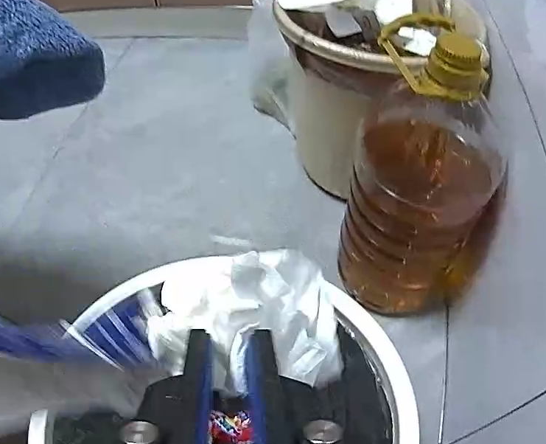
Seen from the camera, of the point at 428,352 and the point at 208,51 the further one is the point at 208,51.
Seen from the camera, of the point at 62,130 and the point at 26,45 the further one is the point at 62,130.
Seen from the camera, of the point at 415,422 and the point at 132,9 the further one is the point at 132,9.
